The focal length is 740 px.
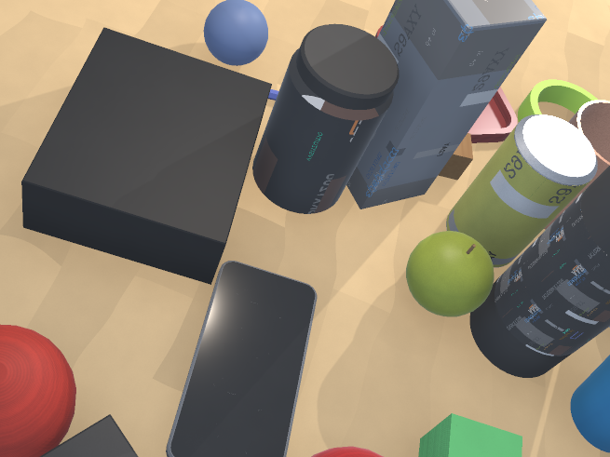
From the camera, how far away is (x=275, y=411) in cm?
48.1

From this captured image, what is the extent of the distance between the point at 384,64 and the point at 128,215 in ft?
0.659

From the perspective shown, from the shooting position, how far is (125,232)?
1.622ft

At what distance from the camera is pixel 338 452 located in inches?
16.54

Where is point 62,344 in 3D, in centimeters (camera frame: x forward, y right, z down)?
(47.3, -15.7, 7.5)

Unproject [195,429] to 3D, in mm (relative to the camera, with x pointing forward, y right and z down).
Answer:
(459, -69, 126)

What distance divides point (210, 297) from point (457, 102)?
0.225m

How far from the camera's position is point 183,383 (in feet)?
1.582

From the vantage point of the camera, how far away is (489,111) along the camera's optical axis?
2.380 feet

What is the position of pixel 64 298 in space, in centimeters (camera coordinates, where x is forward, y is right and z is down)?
(49.1, -16.2, 4.7)

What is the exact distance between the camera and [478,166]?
681 millimetres

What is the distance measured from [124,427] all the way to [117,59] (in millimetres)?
271

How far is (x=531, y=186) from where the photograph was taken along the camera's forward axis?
530 millimetres

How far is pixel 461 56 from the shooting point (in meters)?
0.480

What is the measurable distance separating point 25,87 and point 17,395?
0.296m

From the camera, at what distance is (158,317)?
1.650 ft
